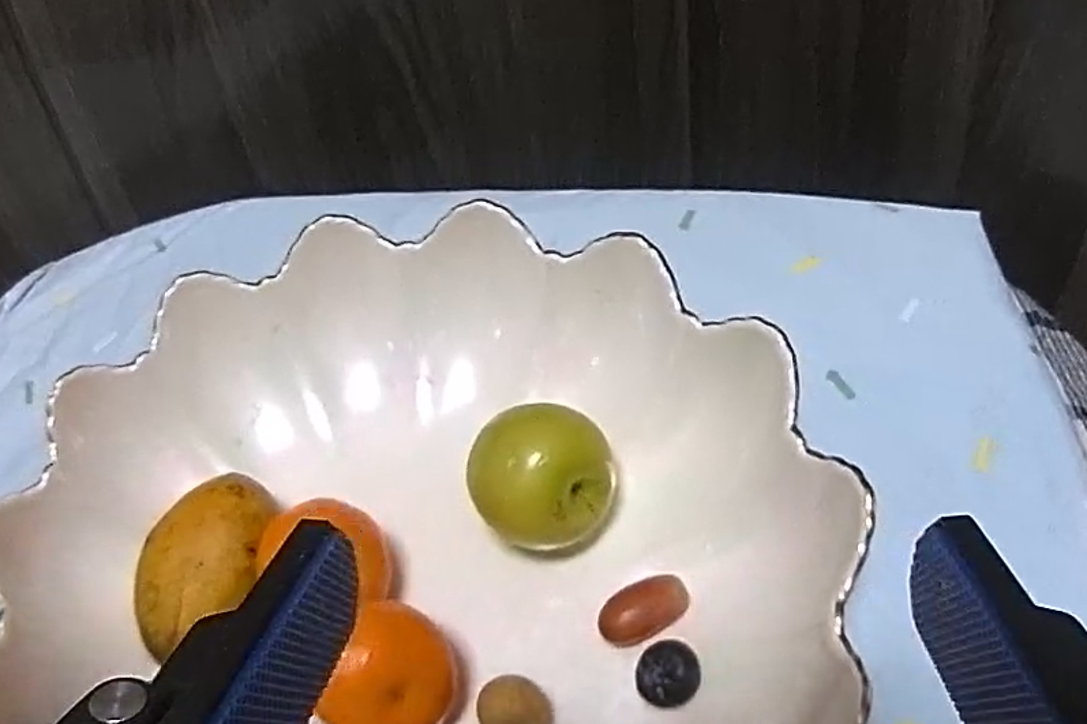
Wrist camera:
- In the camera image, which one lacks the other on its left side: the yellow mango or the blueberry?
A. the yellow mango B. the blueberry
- A
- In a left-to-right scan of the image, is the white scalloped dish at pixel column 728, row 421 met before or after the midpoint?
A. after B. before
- A
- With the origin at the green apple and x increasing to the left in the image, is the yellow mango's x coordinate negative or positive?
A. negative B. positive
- B
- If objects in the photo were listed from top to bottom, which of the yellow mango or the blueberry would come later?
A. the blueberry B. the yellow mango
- A
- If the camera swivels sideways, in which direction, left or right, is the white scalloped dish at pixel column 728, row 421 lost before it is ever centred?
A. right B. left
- B
